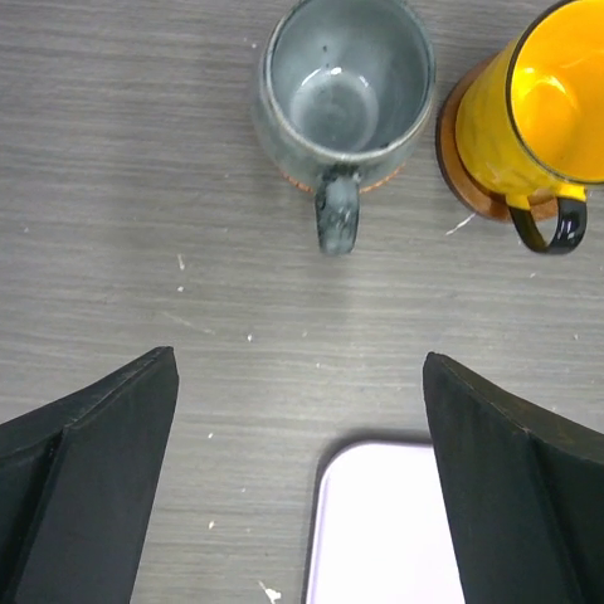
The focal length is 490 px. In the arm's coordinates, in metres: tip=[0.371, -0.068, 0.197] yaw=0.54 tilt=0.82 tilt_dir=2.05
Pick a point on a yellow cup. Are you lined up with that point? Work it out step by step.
Yellow cup: pixel (578, 103)
Where the gripper would land if lowered vertically: (285, 312)
Error right in the picture ≈ 0.173 m
Error up in the picture ≈ 0.129 m
Picture right, in the arm's axes = (cos(yaw), sin(yaw)) = (cos(0.54), sin(0.54)) = (0.858, 0.514)
Picture up, in the arm's axes = (-sin(yaw), cos(yaw)) = (-0.514, 0.858)
Move = error right · picture right + error up · picture up = 0.173 · (0.858, 0.514) + 0.129 · (-0.514, 0.858) = (0.082, 0.200) m
New position = tip + move = (0.371, -0.068) + (0.082, 0.200) = (0.453, 0.132) m
Distance to move = √(0.082² + 0.200²) = 0.216 m
Lined up (within 0.02 m)? 0.216 ≥ 0.02, so no
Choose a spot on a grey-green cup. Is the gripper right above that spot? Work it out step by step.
Grey-green cup: pixel (344, 101)
Where the gripper would land if lowered vertically: (285, 312)
Error right in the picture ≈ 0.035 m
Error up in the picture ≈ 0.134 m
Picture right, in the arm's axes = (cos(yaw), sin(yaw)) = (cos(0.54), sin(0.54)) = (0.858, 0.514)
Picture up, in the arm's axes = (-sin(yaw), cos(yaw)) = (-0.514, 0.858)
Move = error right · picture right + error up · picture up = 0.035 · (0.858, 0.514) + 0.134 · (-0.514, 0.858) = (-0.039, 0.133) m
New position = tip + move = (0.371, -0.068) + (-0.039, 0.133) = (0.332, 0.065) m
Distance to move = √((-0.039)² + 0.133²) = 0.139 m
Lined up (within 0.02 m)? 0.139 ≥ 0.02, so no
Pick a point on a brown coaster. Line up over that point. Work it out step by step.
Brown coaster: pixel (488, 204)
Where the gripper would land if lowered vertically: (285, 312)
Error right in the picture ≈ 0.129 m
Error up in the picture ≈ 0.071 m
Picture right, in the arm's axes = (cos(yaw), sin(yaw)) = (cos(0.54), sin(0.54)) = (0.858, 0.514)
Picture up, in the arm's axes = (-sin(yaw), cos(yaw)) = (-0.514, 0.858)
Move = error right · picture right + error up · picture up = 0.129 · (0.858, 0.514) + 0.071 · (-0.514, 0.858) = (0.074, 0.127) m
New position = tip + move = (0.371, -0.068) + (0.074, 0.127) = (0.445, 0.059) m
Distance to move = √(0.074² + 0.127²) = 0.147 m
Lined up before moving (within 0.02 m)? 0.147 ≥ 0.02, so no
